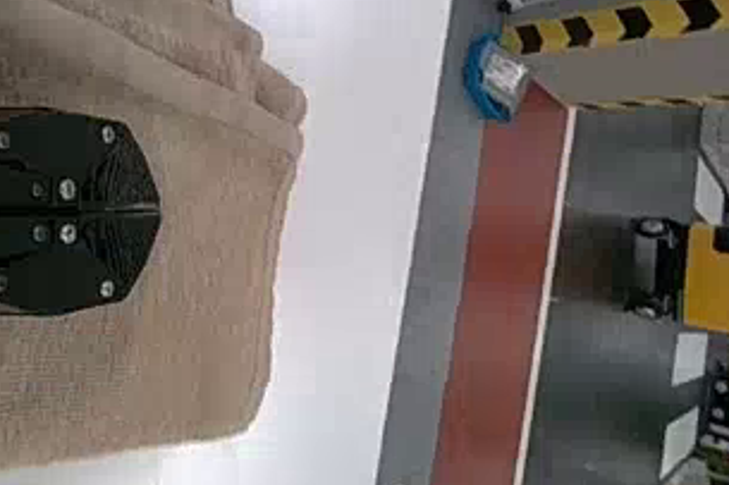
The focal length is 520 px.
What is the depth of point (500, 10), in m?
2.096
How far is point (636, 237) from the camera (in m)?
3.845
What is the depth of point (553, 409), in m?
2.864
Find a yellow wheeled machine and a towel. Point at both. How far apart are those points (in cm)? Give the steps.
Yellow wheeled machine: pixel (699, 264), depth ≈ 352.2 cm
Towel: pixel (154, 359), depth ≈ 23.1 cm
Offset in the image plane ≈ 260.7 cm
Depth offset = 352.2 − 23.1 = 329.1 cm
Straight-line distance = √(offset in the image plane² + depth offset²) = √(260.7² + 329.1²) = 419.8 cm
